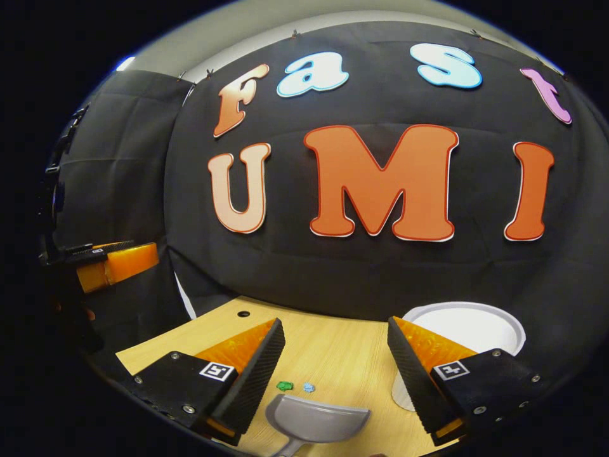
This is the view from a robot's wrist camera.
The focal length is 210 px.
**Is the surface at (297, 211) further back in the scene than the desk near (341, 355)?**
Yes

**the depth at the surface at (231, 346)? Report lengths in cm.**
Approximately 9.5 cm

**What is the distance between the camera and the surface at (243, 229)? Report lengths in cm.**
Approximately 63.3 cm

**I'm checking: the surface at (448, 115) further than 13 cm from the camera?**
Yes

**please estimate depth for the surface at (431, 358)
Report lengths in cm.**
Approximately 6.9 cm

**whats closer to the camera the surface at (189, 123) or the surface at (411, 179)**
The surface at (411, 179)

